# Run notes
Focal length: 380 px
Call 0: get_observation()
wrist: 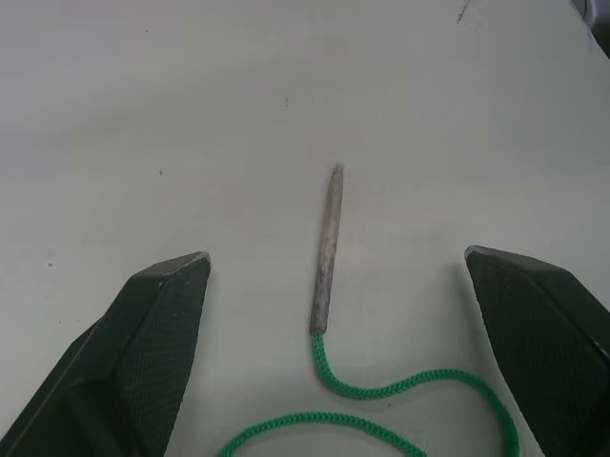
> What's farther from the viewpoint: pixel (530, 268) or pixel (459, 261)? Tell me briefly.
Pixel (459, 261), it's more distant.
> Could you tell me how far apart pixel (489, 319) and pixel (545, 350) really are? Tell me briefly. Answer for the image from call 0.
2.1 cm
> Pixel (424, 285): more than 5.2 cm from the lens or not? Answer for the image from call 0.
Yes
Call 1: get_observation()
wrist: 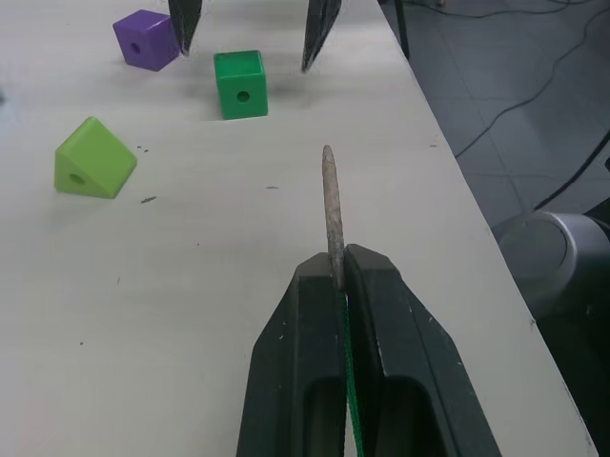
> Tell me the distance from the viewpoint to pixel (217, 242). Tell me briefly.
Maybe 17.0 cm.
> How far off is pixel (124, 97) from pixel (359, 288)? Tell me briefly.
Just about 23.5 cm.
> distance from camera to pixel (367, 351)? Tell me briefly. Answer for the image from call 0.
About 9.4 cm.
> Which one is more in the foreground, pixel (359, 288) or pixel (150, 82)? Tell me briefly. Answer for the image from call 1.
That would be pixel (359, 288).
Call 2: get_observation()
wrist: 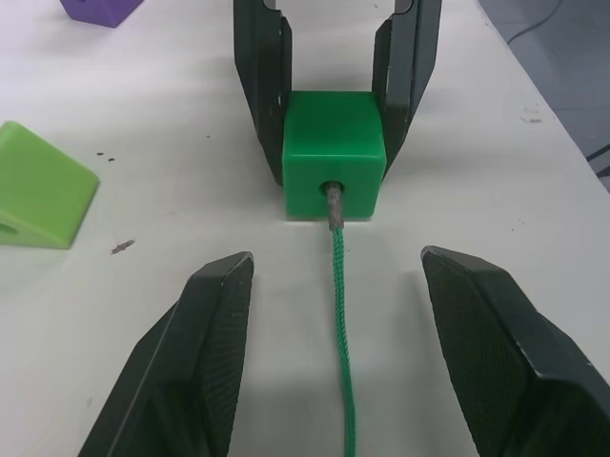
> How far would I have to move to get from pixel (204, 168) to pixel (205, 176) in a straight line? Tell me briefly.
Around 0.4 cm.
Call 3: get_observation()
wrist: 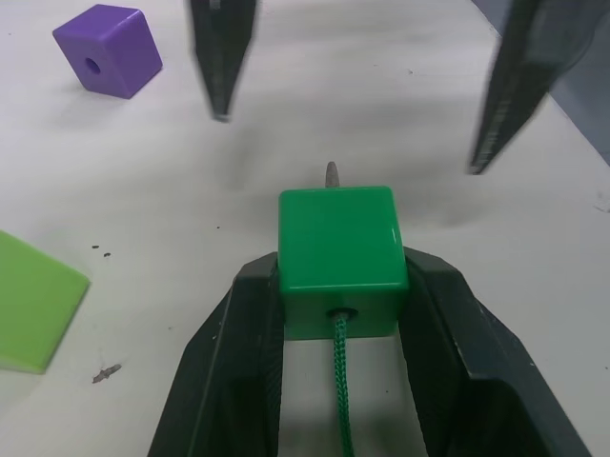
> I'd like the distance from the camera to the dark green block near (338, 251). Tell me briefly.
The dark green block near (338, 251) sits about 8.1 cm away.
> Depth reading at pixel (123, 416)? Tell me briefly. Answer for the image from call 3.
9.0 cm or so.
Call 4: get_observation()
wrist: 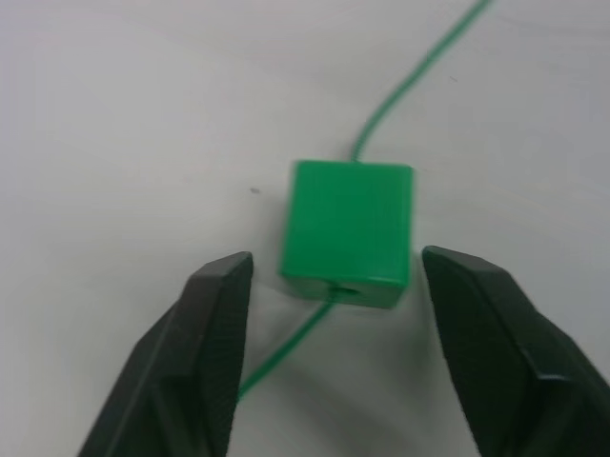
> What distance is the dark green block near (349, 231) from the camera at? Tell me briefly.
It's about 8.5 cm away.
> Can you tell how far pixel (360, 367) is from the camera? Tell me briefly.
Around 9.5 cm.
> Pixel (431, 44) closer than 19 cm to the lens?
Yes
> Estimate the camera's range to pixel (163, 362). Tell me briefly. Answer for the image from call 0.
Roughly 6.9 cm.
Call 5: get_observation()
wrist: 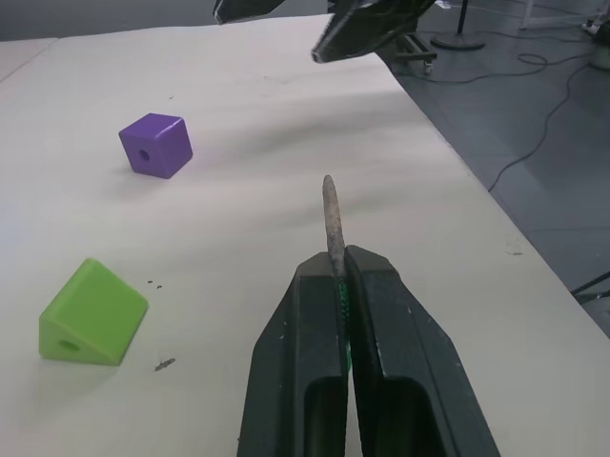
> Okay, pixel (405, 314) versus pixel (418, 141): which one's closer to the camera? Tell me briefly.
Pixel (405, 314) is nearer.
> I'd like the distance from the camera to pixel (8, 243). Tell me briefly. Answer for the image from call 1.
Close to 17.1 cm.
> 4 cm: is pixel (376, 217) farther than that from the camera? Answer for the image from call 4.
Yes
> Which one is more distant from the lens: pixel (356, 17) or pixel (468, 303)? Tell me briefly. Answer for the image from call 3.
Pixel (356, 17), I'd say.
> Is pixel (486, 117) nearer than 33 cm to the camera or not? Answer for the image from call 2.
Yes
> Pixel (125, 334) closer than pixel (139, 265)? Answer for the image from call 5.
Yes
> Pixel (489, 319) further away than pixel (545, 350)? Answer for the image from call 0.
Yes
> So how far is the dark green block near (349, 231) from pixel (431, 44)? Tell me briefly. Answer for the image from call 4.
Best guess: 7.8 cm.
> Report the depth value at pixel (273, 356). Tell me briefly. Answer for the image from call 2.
About 10.0 cm.
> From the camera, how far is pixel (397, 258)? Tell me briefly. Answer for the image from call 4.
It's 8.2 cm away.
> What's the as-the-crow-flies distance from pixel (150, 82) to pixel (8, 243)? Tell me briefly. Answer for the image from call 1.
Just about 14.1 cm.
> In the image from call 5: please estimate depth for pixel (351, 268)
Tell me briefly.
8.7 cm or so.
